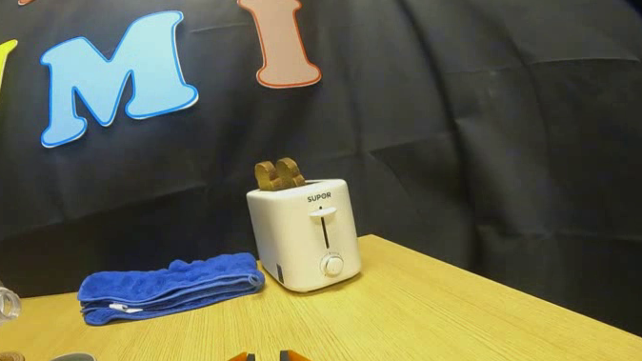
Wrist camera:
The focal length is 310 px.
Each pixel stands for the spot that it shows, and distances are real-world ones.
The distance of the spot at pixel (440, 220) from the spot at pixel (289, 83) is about 49.3 centimetres.
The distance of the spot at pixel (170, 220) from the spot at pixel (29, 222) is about 34.2 centimetres.
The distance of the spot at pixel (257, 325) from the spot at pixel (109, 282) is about 33.7 centimetres.
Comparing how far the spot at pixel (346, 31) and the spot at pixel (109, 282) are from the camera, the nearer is the spot at pixel (109, 282).
